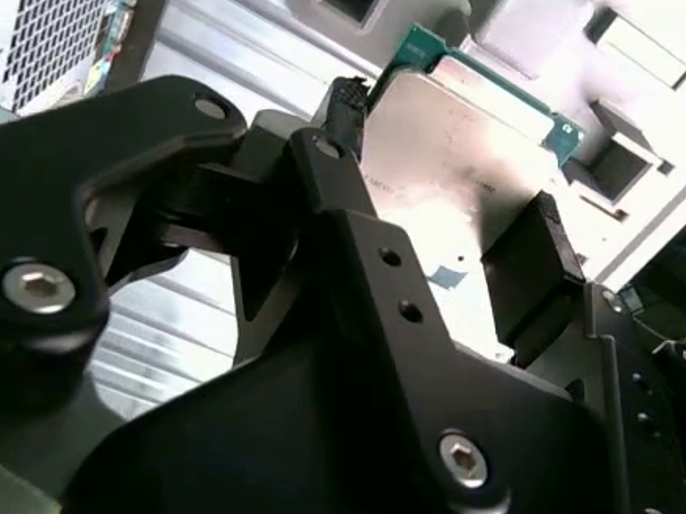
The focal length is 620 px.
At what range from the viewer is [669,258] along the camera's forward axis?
135.2cm

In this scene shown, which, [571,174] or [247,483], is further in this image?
[571,174]

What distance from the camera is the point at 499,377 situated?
92 millimetres

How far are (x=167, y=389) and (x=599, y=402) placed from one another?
452 mm

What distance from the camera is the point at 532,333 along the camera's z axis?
134 mm

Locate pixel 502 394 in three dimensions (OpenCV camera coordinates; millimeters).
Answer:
(24, 20, 89)

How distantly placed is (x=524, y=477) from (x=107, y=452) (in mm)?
50

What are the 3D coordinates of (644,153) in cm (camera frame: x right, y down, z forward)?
(15.8, -5.4, 31.4)

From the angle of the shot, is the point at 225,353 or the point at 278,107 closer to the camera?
the point at 278,107

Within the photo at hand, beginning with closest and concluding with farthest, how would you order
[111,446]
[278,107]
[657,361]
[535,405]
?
[111,446]
[535,405]
[657,361]
[278,107]

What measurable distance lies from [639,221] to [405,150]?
305mm

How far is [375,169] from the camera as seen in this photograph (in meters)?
0.145

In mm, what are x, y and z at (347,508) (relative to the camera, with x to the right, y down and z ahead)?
(1, 27, 65)

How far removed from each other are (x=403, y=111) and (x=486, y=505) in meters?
0.094

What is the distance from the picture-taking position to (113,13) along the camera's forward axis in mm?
293

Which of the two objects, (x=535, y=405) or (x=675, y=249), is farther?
(x=675, y=249)

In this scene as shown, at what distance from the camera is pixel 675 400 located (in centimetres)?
11.4

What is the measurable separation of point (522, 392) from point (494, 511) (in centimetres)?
3.2

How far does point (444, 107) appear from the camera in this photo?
13.6 cm

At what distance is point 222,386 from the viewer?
2.82 inches

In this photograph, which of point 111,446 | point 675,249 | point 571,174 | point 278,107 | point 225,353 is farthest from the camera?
point 675,249

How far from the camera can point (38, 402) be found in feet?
0.216

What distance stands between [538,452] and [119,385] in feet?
1.532
